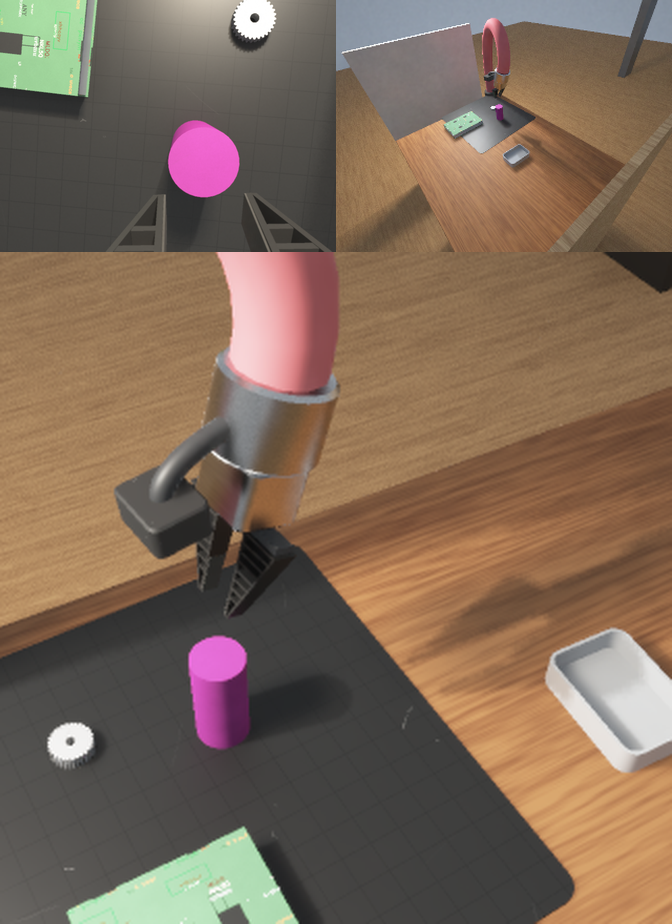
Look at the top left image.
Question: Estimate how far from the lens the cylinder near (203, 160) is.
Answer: Approximately 156 mm.

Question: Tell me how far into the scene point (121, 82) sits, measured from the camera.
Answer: Depth: 238 mm.

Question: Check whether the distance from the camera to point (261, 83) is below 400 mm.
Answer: Yes

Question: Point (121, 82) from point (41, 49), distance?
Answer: About 67 mm apart.

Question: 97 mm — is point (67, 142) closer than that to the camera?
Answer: No

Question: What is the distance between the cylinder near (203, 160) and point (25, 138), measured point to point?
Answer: It's about 173 mm.

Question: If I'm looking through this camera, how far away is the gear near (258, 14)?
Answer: 218 mm, roughly.

